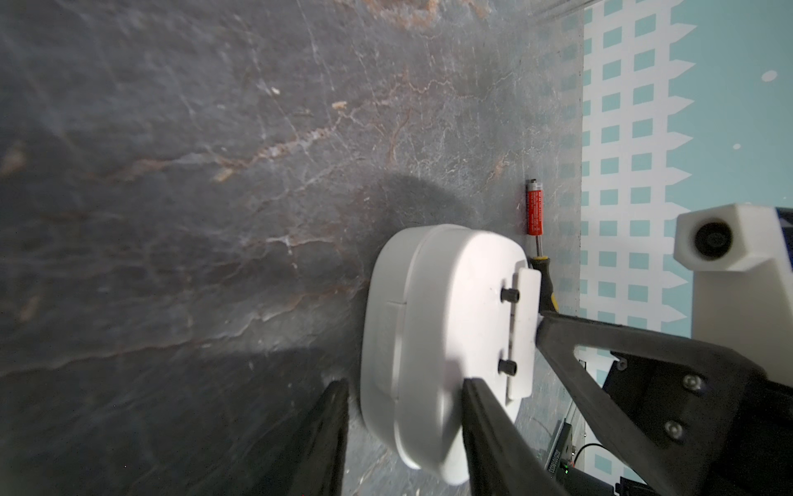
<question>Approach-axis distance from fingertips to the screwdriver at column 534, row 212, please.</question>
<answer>7.4 in</answer>
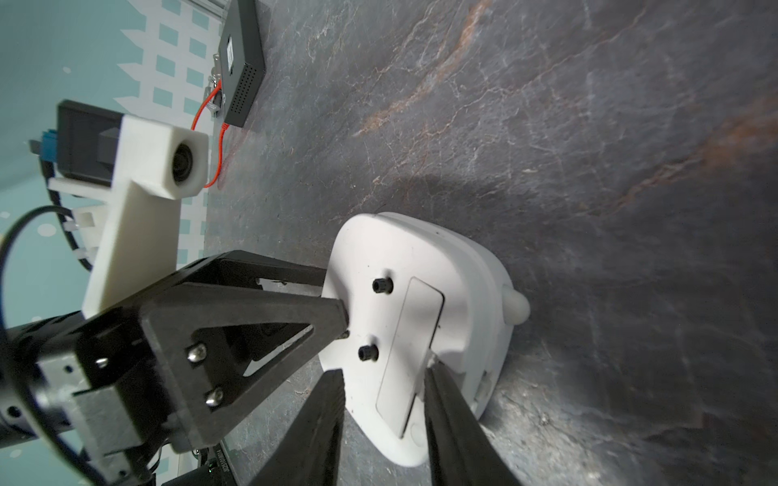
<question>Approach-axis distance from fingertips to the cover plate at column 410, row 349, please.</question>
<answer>0.6 in</answer>
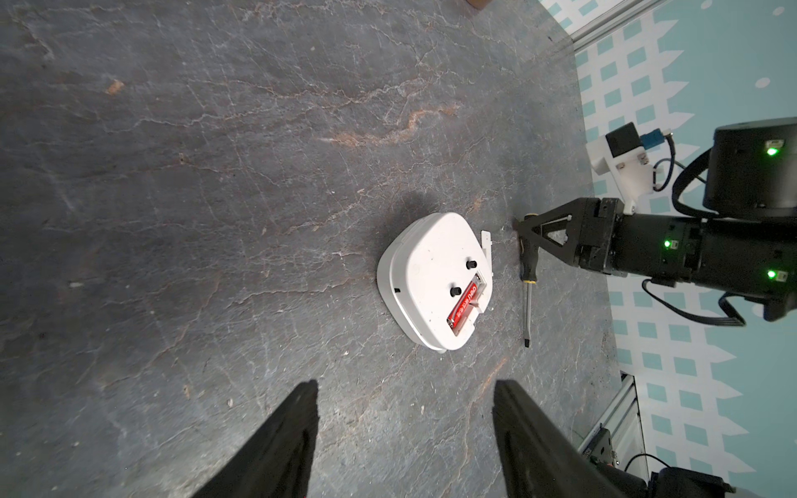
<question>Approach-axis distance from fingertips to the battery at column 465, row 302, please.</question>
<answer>4.7 in</answer>
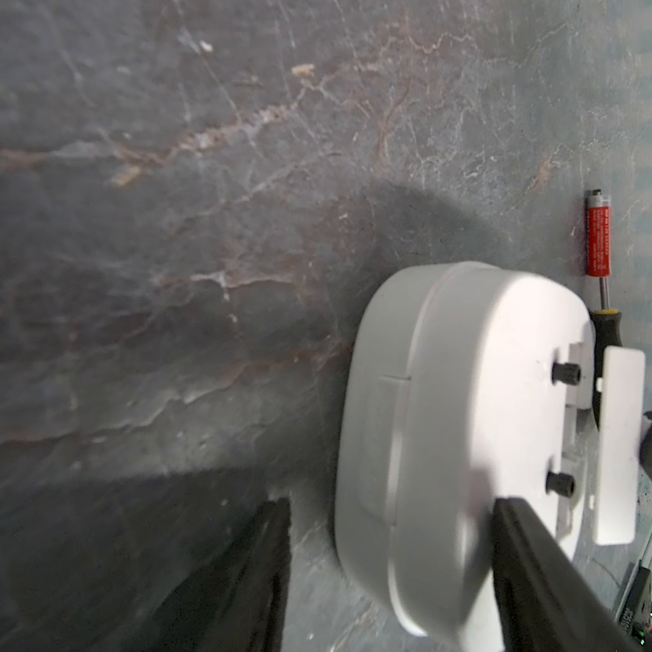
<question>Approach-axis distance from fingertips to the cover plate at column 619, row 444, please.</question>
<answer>1.9 in</answer>
